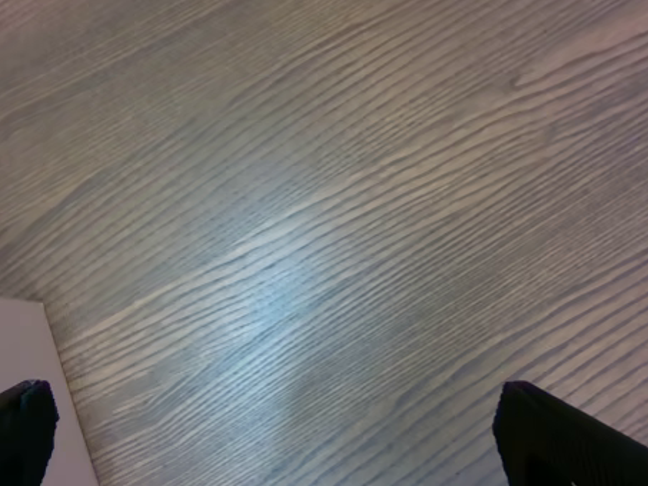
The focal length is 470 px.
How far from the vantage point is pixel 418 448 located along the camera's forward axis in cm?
34.7

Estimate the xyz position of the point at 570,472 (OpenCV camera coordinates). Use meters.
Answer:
(0.038, 0.036, 0.078)

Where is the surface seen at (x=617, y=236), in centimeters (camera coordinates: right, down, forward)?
(22.3, -0.5, 38.3)

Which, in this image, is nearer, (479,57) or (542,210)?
(542,210)

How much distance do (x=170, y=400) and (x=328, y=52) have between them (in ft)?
1.065

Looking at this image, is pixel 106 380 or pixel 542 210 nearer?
pixel 106 380

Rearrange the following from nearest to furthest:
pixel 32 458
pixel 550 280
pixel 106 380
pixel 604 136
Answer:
pixel 32 458 < pixel 106 380 < pixel 550 280 < pixel 604 136

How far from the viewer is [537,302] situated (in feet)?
1.218

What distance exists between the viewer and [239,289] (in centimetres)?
36.9

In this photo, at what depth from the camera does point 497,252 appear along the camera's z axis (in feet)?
1.244

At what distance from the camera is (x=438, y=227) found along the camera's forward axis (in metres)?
0.382

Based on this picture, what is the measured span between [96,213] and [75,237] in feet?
0.091

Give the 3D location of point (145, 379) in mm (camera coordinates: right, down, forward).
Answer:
(-141, 108, 353)

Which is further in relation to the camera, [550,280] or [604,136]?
[604,136]

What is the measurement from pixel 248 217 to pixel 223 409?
6.01 inches

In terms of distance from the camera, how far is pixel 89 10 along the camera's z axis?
424 mm

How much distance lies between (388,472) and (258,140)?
0.916 ft

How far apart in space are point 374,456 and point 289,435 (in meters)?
0.063

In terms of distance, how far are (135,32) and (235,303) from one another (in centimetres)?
27.6

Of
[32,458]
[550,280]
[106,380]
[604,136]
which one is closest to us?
[32,458]

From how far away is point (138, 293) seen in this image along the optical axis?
14.47 inches

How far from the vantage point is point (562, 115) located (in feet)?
1.326

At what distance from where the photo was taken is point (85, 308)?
364 mm
